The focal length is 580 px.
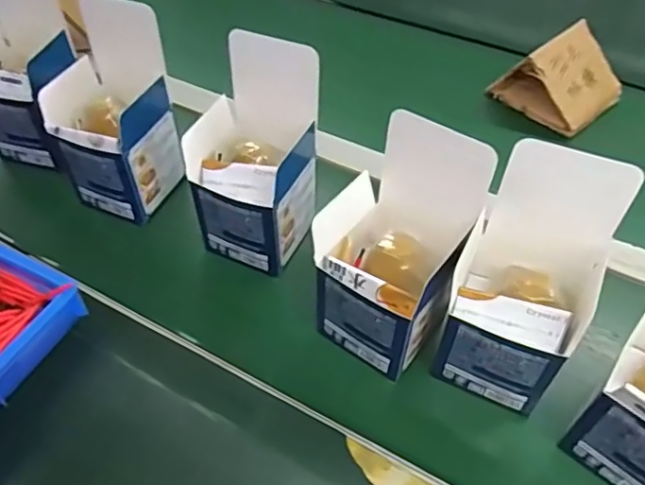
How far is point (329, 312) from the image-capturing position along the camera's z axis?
46.5 centimetres

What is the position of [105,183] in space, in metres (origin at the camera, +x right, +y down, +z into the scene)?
(-0.208, -0.056, 0.547)

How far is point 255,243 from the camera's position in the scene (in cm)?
50.1

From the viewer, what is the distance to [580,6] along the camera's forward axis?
0.88 metres

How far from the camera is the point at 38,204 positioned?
0.69 m

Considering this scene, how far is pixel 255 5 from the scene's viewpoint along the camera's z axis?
3.039 feet

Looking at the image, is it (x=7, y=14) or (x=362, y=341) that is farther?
(x=7, y=14)

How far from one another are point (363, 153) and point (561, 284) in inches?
8.41

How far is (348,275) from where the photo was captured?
0.43m

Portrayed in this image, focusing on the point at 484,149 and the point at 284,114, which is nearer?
the point at 484,149

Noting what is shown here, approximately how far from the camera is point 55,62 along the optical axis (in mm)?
568

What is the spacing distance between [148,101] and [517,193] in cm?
32.6

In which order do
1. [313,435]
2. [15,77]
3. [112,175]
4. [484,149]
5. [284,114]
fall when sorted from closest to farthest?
1. [484,149]
2. [313,435]
3. [284,114]
4. [112,175]
5. [15,77]

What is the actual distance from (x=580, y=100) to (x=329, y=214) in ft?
1.22

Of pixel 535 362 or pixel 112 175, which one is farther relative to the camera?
pixel 112 175

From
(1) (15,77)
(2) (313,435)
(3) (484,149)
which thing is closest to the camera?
(3) (484,149)

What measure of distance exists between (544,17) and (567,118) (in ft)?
1.12

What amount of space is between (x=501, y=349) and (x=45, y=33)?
1.901 feet

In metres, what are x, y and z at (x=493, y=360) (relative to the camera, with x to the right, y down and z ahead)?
(0.121, 0.084, 0.411)

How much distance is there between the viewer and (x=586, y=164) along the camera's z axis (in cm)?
37.2

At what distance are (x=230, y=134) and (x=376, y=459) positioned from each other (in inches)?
11.98

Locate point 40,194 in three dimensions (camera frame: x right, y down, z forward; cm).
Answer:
(-33.8, -5.8, 68.2)

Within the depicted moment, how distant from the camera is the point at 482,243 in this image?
1.461ft
